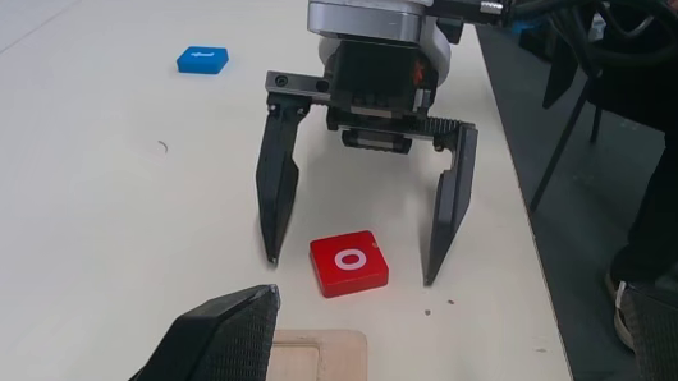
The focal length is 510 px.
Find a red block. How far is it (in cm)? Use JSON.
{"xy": [348, 260], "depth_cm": 23.1}
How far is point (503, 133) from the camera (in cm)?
34.2
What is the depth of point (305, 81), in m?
0.23
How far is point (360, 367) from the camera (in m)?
0.20
